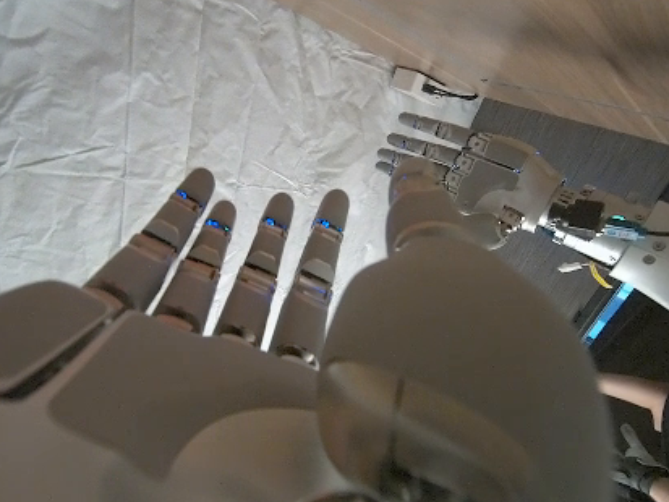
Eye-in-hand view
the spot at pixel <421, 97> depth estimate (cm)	97.7
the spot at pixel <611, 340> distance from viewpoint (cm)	172.4
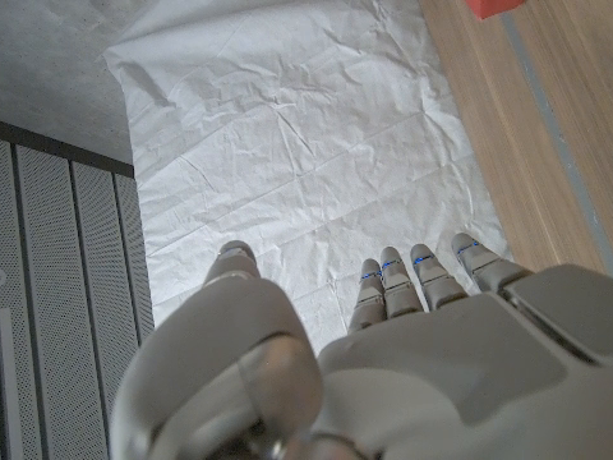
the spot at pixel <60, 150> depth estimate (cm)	147.8
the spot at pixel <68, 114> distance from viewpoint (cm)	133.9
